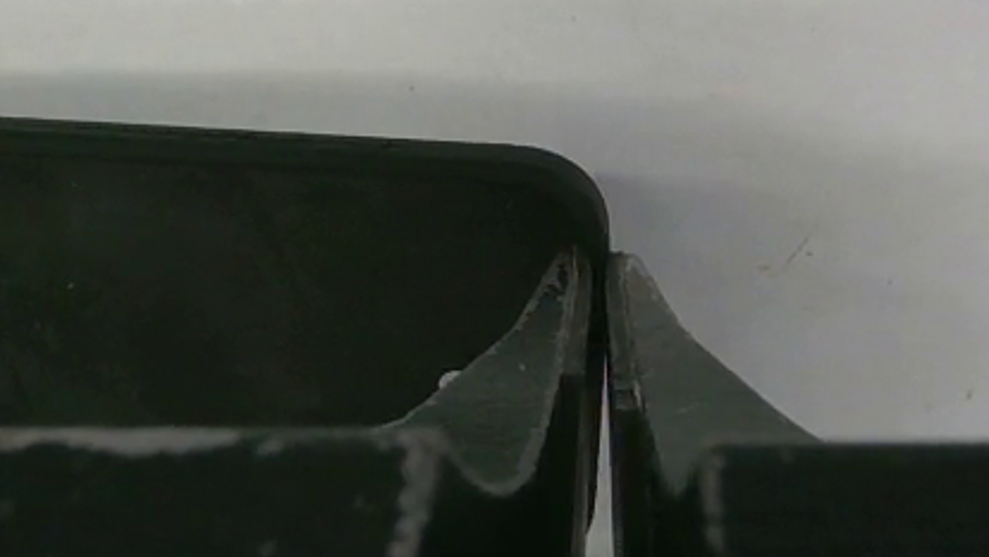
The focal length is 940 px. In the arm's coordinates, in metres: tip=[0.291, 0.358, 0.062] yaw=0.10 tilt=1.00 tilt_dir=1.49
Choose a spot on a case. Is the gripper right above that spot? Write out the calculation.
Case: pixel (189, 280)
Spot straight below the gripper: (540, 265)
Offset right in the image ≈ -0.068 m
Offset up in the image ≈ -0.002 m
Image right, in the arm's axes = (cos(yaw), sin(yaw)) = (cos(0.10), sin(0.10)) = (0.995, 0.100)
Image up, in the arm's axes = (-sin(yaw), cos(yaw)) = (-0.100, 0.995)
Move = offset right × image right + offset up × image up = -0.068 × (0.995, 0.100) + (-0.002) × (-0.100, 0.995) = (-0.067, -0.009) m
New position = tip + move = (0.291, 0.358) + (-0.067, -0.009) = (0.224, 0.349) m
Length of the move = √((-0.067)² + (-0.009)²) = 0.068 m
Lined up (within 0.02 m)? 0.068 ≥ 0.02, so no
